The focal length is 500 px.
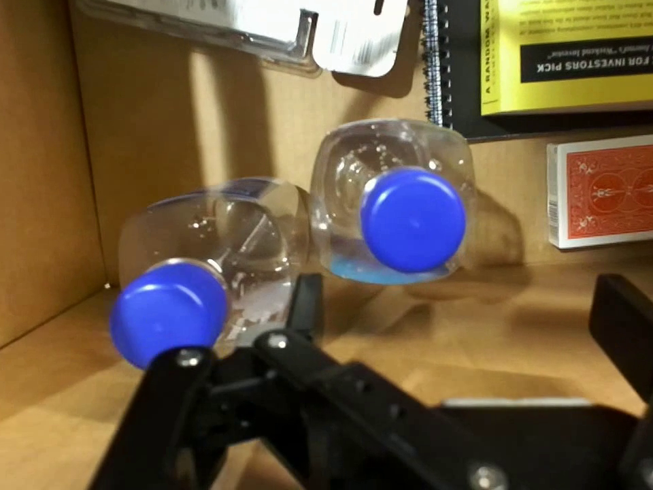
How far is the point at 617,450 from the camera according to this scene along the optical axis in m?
0.081

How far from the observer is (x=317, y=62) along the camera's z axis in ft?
0.933

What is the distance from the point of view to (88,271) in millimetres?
311

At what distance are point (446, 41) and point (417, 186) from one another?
189 mm

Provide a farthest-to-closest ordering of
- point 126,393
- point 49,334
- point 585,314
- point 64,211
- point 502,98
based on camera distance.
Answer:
point 64,211, point 502,98, point 49,334, point 585,314, point 126,393

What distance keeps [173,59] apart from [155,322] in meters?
0.211

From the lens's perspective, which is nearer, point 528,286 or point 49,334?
point 49,334

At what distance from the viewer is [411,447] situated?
0.075m

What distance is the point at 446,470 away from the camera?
69mm

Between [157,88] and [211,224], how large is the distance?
0.162m

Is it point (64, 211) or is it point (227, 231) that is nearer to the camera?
point (227, 231)

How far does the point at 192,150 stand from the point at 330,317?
14.5 cm

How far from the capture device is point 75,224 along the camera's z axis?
298mm

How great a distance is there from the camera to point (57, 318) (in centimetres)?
27.1

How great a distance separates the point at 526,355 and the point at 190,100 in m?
0.239

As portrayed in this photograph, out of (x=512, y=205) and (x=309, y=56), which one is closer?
(x=309, y=56)

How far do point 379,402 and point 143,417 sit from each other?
0.140 ft

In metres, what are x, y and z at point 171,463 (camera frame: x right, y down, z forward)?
(-0.025, 0.035, 0.082)

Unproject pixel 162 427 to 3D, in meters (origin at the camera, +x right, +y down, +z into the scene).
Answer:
(-0.028, 0.032, 0.090)

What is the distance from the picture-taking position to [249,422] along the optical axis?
0.384 ft

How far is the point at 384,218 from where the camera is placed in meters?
0.139

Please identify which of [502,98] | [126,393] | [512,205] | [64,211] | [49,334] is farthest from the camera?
[512,205]

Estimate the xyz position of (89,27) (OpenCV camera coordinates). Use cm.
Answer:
(-13.6, -12.6, 30.2)
